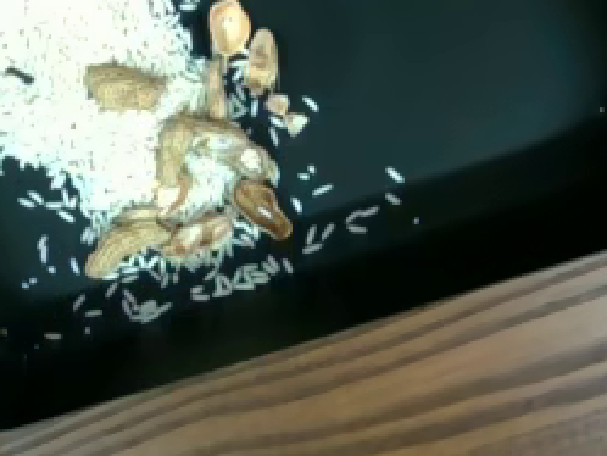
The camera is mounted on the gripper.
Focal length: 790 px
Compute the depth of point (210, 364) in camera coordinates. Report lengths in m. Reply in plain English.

Looking through the camera, point (210, 364) is about 0.262 meters away.

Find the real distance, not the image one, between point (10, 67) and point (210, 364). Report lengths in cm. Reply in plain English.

The distance of point (10, 67) from point (210, 364) is about 12.1 centimeters.

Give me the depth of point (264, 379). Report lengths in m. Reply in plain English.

Measured from the camera, point (264, 379) is 0.299 meters away.

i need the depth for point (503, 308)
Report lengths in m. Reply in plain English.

From the viewpoint of this photo, point (503, 308) is 0.302 meters away.

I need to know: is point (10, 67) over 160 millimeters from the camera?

Yes.

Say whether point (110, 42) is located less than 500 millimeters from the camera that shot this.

Yes.

